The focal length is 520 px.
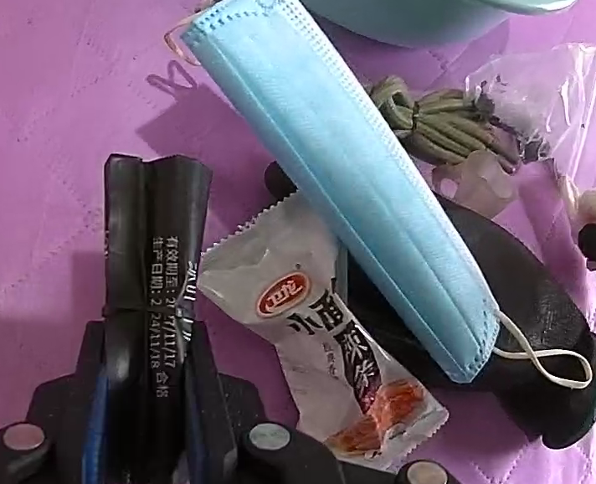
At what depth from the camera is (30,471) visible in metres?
0.063

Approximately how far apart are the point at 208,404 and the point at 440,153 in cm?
23.4

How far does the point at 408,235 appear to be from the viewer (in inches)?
7.46

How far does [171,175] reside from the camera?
0.108m

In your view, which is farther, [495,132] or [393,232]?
[495,132]

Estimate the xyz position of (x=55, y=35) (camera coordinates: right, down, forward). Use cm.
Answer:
(-12.7, -11.3, 24.0)

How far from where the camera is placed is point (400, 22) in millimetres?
271

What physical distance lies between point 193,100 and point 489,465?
0.248 metres

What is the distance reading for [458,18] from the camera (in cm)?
26.0

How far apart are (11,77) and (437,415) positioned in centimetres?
26.9

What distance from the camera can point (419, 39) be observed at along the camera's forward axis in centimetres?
29.0

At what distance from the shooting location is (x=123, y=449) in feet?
0.322

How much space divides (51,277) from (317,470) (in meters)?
0.171

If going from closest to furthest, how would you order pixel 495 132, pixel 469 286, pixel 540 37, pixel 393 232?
1. pixel 393 232
2. pixel 469 286
3. pixel 495 132
4. pixel 540 37

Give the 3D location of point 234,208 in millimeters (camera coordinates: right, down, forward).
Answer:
(-30, -16, 243)

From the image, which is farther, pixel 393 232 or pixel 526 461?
pixel 526 461

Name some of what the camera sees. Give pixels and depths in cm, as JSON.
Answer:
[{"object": "black folded packet", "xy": [155, 264], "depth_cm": 10.5}]

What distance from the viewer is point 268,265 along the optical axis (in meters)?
0.196
